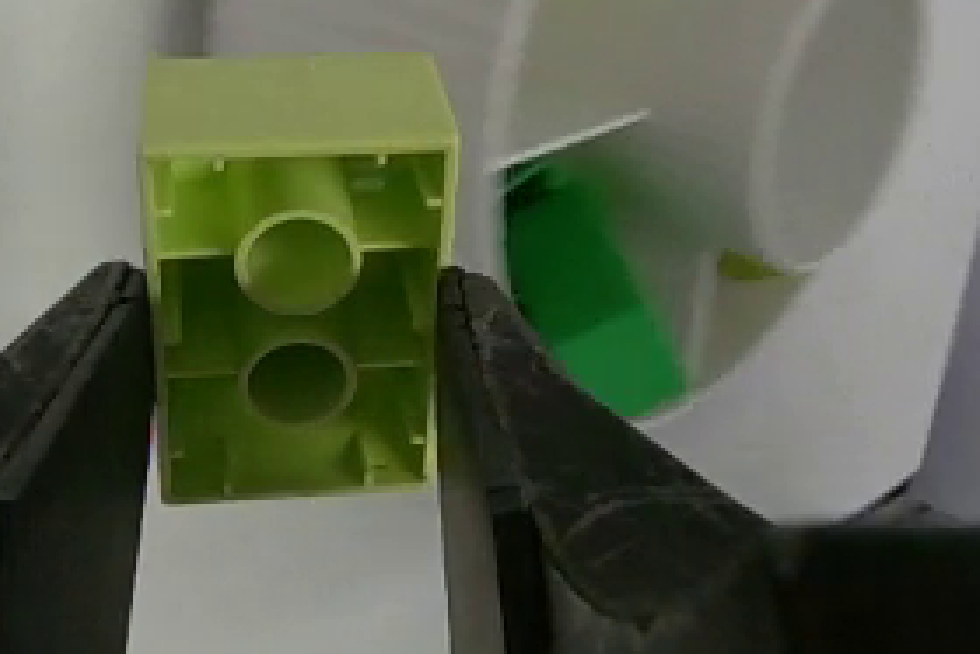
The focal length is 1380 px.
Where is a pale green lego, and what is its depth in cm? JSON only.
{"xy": [295, 173], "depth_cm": 14.1}
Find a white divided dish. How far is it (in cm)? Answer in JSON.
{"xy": [740, 57], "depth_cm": 24.6}
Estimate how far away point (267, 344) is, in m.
0.14
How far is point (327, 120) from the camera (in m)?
0.14
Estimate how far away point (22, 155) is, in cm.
27.0
